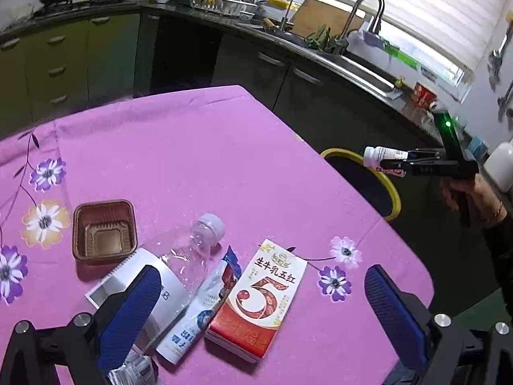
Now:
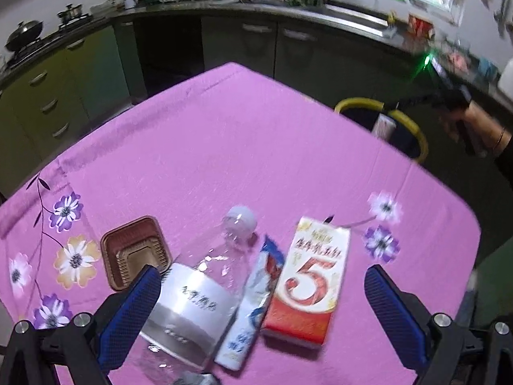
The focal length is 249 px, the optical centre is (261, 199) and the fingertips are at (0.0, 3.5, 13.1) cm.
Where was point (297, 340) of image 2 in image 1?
[237, 350]
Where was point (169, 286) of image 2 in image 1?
[129, 266]
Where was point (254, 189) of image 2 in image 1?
[229, 203]
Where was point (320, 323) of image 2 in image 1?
[263, 337]
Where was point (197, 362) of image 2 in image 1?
[139, 345]
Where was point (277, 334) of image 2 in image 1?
[220, 339]
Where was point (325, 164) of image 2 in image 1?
[298, 200]
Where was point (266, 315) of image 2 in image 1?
[213, 318]
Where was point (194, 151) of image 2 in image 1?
[183, 155]
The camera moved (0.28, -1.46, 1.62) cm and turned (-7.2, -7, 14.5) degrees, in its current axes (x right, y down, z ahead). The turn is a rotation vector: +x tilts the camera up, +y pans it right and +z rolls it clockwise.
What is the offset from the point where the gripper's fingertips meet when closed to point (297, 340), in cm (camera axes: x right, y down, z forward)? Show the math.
In image 1: (237, 350)
Lens distortion: too large to triangulate
Depth ≈ 17.8 cm
Right of the camera ≈ 2.9 cm
Down from the camera ≈ 11.5 cm
From the fingertips = (right, down, depth) - fingertips = (2.9, 11.5, 17.8) - (0.0, 3.5, 13.1) = (2.9, 8.0, 4.7) cm
Between the fingers? no
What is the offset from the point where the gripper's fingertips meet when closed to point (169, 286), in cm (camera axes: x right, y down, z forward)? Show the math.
In image 1: (129, 266)
Lens distortion: too large to triangulate
Depth ≈ 17.3 cm
Right of the camera ≈ -7.0 cm
Down from the camera ≈ 6.7 cm
From the fingertips = (right, down, depth) - fingertips = (-7.0, 6.7, 17.3) - (0.0, 3.5, 13.1) = (-7.0, 3.2, 4.2) cm
Between the fingers? no
